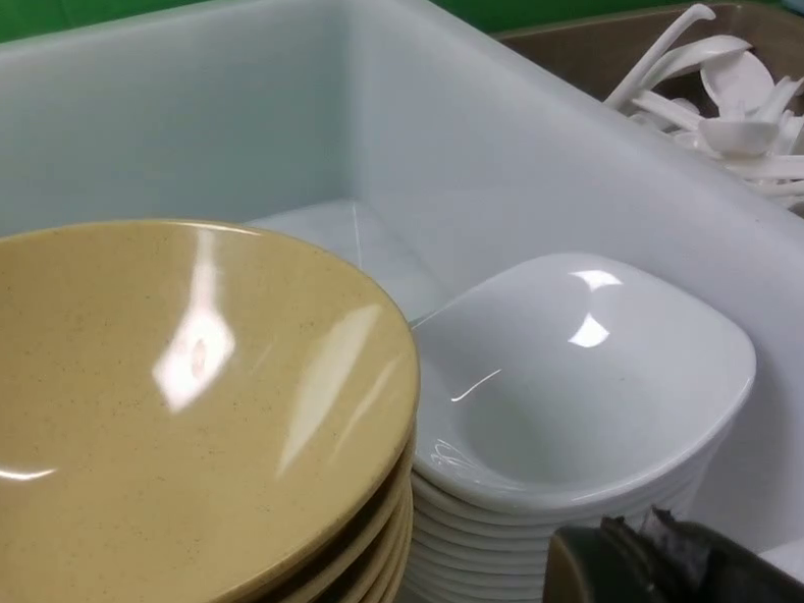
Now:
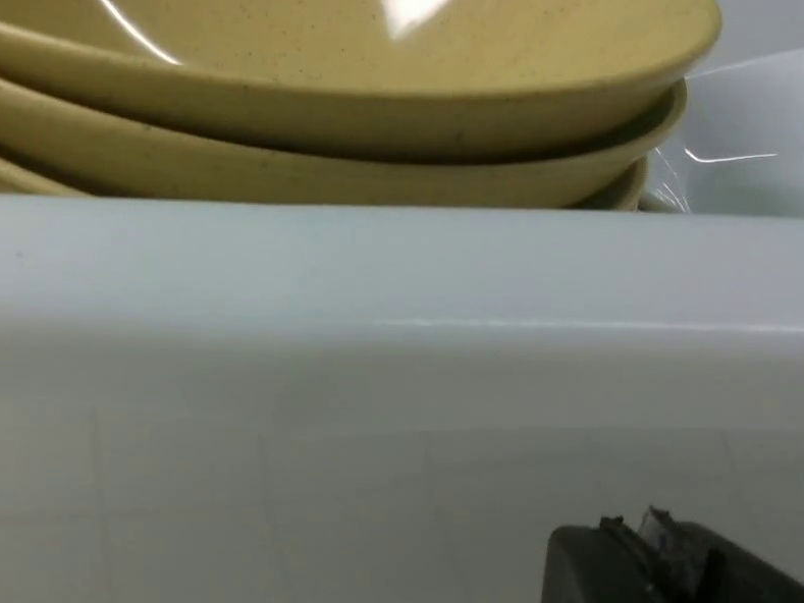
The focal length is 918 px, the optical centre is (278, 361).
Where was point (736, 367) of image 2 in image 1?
out of view
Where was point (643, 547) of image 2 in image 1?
on the gripper
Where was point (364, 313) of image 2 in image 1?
out of view
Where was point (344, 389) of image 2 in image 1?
out of view
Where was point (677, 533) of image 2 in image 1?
on the gripper
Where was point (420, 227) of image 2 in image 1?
out of view
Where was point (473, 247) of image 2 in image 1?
out of view
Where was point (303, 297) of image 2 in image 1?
out of view
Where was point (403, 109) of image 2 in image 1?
out of view
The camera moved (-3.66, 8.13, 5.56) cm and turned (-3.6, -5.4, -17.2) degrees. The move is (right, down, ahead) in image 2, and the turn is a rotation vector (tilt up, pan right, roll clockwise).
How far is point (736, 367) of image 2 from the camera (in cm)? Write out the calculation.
In image 1: out of view, so can't triangulate
Depth by eye ≈ 12.0 cm
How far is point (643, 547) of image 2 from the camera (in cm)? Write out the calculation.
In image 1: it moves with the camera, so can't triangulate
Depth by eye ≈ 10.6 cm
